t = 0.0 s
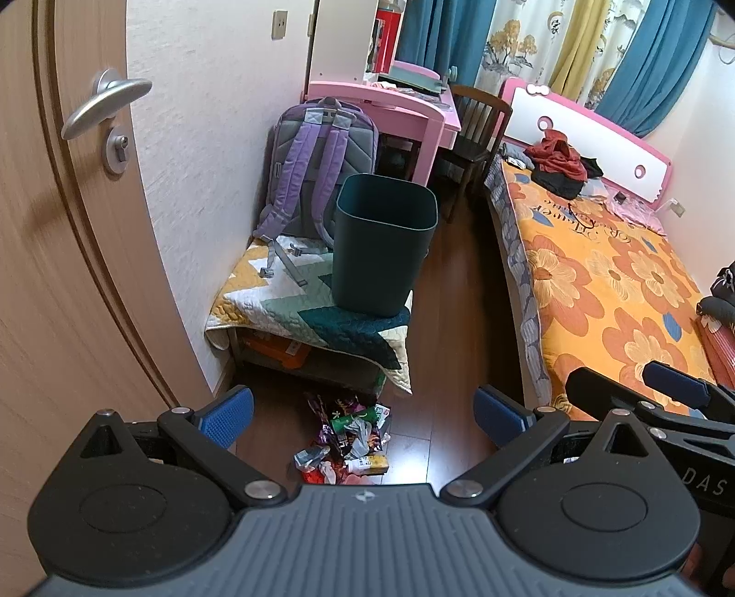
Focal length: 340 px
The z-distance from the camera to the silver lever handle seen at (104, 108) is 166 mm.
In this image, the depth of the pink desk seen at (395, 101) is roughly 1004 mm.
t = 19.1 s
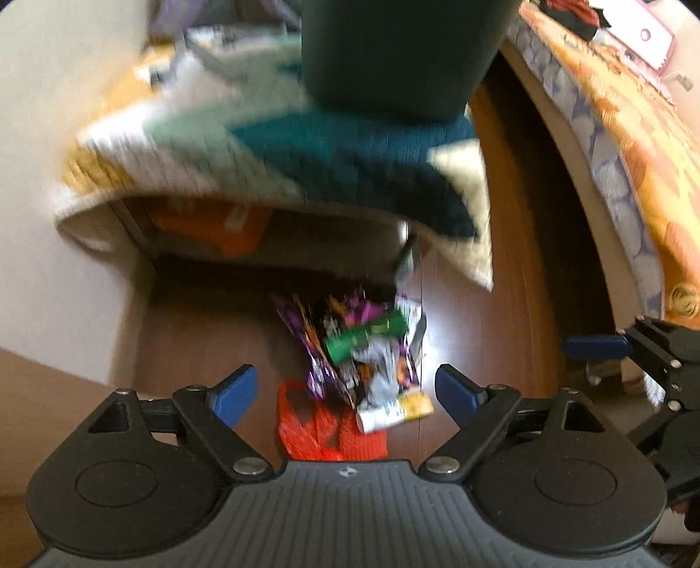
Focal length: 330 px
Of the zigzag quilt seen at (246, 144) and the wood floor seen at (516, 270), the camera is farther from the wood floor.
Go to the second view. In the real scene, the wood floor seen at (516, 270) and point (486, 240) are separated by 473 mm, point to point.
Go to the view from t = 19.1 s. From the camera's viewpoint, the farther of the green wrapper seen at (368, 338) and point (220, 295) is point (220, 295).
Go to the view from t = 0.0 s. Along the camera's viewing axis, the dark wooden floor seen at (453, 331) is 1385 mm out.
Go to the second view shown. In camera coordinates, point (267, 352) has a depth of 581 mm.
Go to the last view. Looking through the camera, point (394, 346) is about 514 mm away.
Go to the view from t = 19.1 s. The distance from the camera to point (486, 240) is 335 mm.
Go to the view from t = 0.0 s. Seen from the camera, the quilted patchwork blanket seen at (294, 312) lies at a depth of 841 mm.
